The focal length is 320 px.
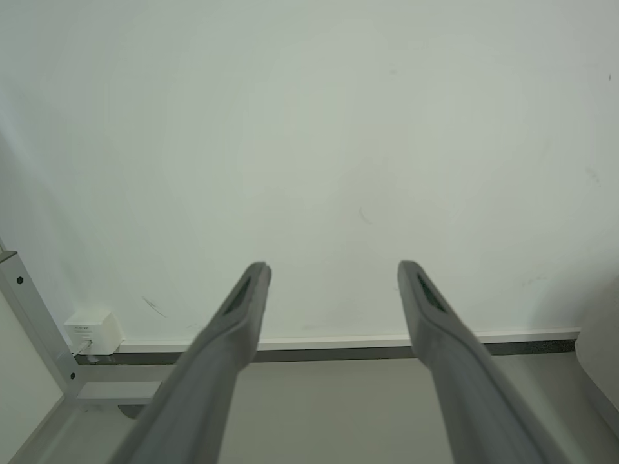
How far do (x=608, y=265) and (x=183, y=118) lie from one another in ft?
2.944

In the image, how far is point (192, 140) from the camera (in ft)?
1.860

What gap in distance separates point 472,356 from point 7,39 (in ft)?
2.554

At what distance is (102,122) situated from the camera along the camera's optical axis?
1.848 feet

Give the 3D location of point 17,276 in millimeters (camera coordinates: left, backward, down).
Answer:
(492, -529, 74)

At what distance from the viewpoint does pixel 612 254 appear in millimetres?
605

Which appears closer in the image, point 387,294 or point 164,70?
point 164,70

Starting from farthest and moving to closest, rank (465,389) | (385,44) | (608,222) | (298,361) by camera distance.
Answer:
(298,361)
(608,222)
(385,44)
(465,389)

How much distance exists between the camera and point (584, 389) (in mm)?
556

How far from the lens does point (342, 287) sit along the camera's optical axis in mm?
673

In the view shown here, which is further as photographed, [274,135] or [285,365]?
[285,365]

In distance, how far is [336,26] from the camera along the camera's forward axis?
48.4 centimetres

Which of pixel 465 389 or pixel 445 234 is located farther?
pixel 445 234

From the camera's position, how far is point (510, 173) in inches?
21.79

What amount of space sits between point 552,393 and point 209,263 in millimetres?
782

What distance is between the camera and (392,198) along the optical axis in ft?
1.922

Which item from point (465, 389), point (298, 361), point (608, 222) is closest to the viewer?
point (465, 389)

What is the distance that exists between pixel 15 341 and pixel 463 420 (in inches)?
28.69

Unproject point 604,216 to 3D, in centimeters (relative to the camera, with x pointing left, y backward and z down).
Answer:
(-58.0, -57.3, -3.1)

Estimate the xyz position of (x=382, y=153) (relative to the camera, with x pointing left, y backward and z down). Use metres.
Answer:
(-0.129, -0.555, -0.139)

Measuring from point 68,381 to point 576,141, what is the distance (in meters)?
1.051

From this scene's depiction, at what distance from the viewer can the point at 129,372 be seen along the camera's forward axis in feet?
2.471

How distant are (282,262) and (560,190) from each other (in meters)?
0.554
